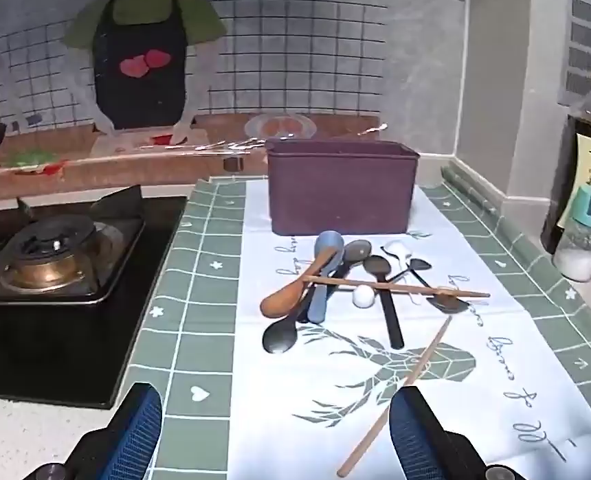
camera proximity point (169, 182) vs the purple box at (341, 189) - The purple box at (341, 189).
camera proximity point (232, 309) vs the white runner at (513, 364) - The white runner at (513, 364).
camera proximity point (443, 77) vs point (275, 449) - Point (275, 449).
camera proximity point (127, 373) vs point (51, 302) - Point (127, 373).
